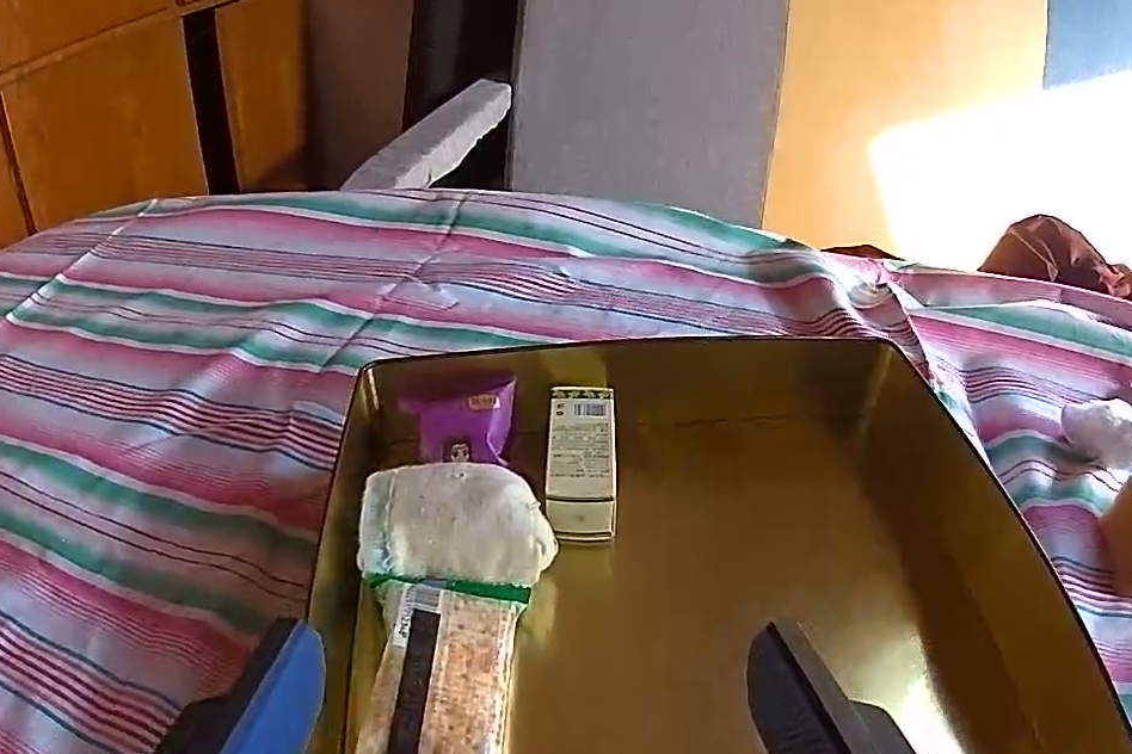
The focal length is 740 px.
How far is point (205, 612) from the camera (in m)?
0.289
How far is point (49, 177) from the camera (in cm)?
74.8
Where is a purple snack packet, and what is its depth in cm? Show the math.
Position in the image: (467, 424)
Opposite edges: (419, 436), (511, 419)
Apparent span = sqrt((511 - 419)**2 + (436 - 419)**2) = 94 px
Real span ~ 4.3 cm
Depth = focal length * real span / apparent span = 740 * 4.3 / 94 = 33.9 cm
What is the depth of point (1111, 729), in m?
0.184
